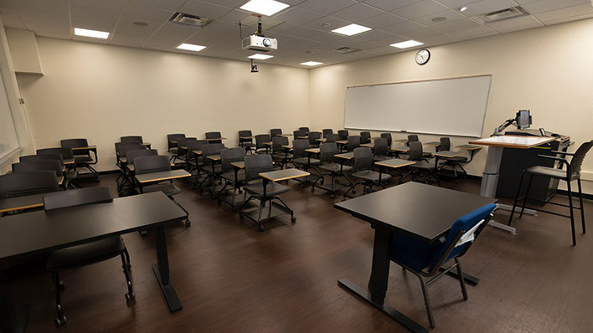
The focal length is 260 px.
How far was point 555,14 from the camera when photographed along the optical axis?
4211 mm

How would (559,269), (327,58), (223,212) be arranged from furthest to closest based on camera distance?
(327,58) → (223,212) → (559,269)

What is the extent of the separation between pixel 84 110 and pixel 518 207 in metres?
8.82

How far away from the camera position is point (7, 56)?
4500mm

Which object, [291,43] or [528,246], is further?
[291,43]

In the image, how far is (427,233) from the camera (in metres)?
1.61

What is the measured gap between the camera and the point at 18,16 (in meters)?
4.24

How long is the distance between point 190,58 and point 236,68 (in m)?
1.38

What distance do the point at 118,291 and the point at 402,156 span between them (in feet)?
22.5

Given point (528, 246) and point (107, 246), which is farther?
point (528, 246)

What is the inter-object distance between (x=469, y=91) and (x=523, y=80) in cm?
95

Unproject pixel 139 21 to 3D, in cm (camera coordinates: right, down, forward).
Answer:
(-273, -253, 453)

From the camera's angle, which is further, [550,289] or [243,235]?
[243,235]

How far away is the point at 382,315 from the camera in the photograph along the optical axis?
2.06m

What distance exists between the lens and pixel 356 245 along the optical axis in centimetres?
310

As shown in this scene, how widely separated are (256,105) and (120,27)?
443 cm

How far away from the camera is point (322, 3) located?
378 cm

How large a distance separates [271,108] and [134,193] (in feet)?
18.8

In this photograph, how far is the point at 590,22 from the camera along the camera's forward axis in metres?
4.39

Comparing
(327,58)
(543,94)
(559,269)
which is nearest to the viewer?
(559,269)

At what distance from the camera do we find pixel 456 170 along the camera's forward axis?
6.26 metres

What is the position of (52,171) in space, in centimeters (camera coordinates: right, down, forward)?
(-269, 6, 288)

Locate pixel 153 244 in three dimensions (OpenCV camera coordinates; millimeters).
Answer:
(-1689, 927, 3091)
